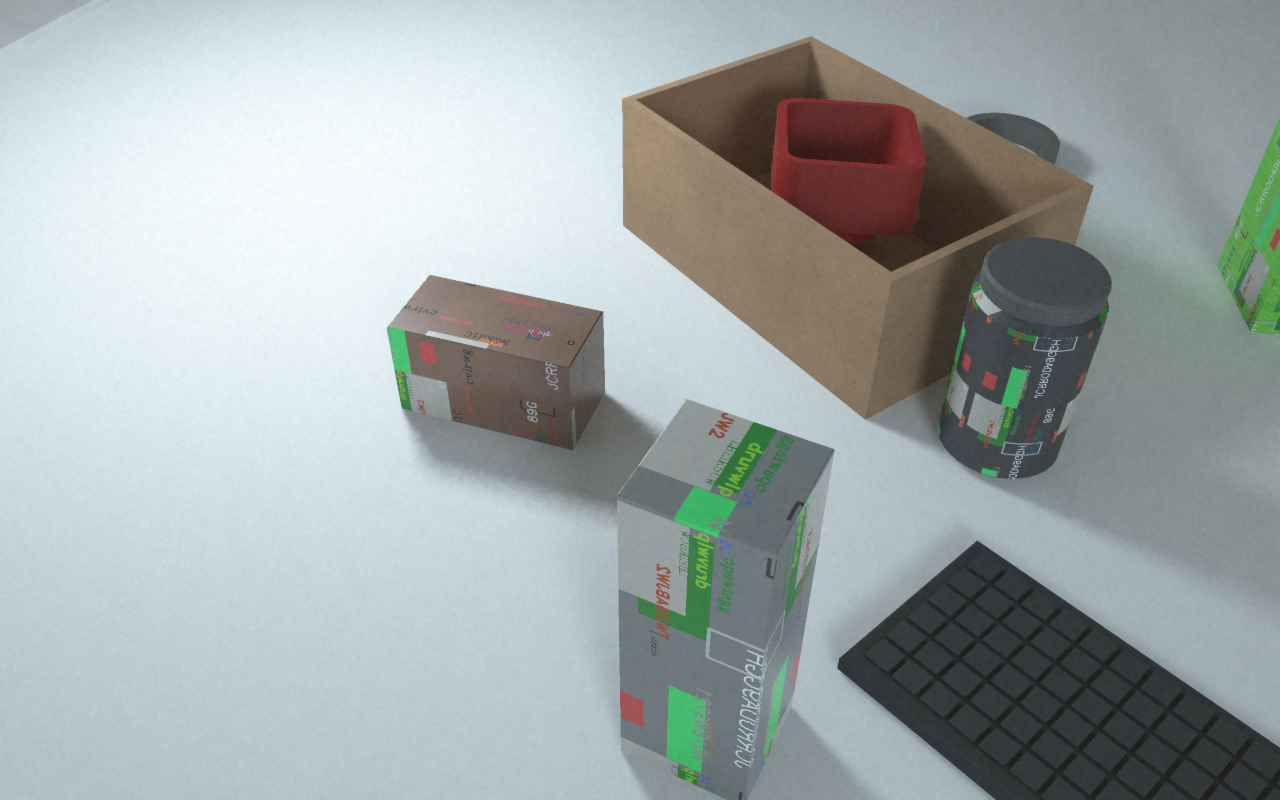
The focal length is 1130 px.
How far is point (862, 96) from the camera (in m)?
0.947
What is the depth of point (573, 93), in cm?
115.7
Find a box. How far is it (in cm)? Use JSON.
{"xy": [715, 593], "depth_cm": 47.8}
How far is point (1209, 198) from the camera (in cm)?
101.1
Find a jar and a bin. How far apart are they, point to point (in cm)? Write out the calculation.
Jar: pixel (1023, 356), depth: about 67.8 cm
Bin: pixel (849, 184), depth: about 80.6 cm
Gap in the image plane: about 15.1 cm
Depth gap = 80.6 - 67.8 = 12.8 cm
Distance = sqrt(gap in the image plane^2 + depth gap^2) = sqrt(15.1^2 + 12.8^2) = 19.8 cm
